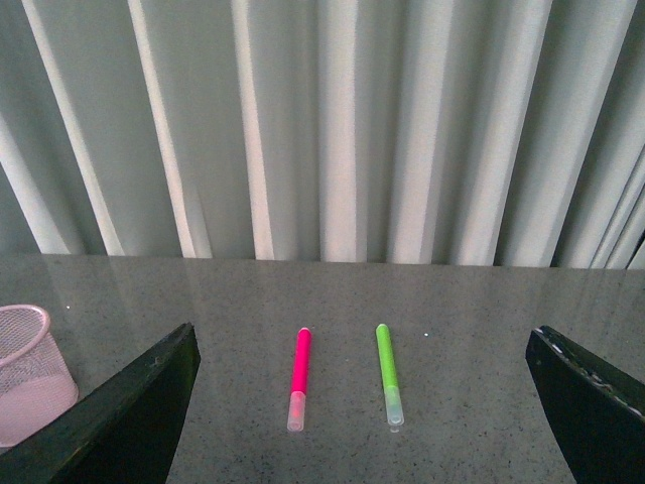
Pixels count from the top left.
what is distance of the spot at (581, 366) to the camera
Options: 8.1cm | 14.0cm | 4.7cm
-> 8.1cm
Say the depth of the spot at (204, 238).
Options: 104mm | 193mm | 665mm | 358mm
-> 665mm
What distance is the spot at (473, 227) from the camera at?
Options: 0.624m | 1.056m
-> 0.624m
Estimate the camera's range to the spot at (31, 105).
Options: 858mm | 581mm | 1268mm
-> 581mm
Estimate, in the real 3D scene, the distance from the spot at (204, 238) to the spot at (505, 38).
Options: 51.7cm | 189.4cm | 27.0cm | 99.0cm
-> 51.7cm
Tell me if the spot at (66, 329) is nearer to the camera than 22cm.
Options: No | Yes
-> No
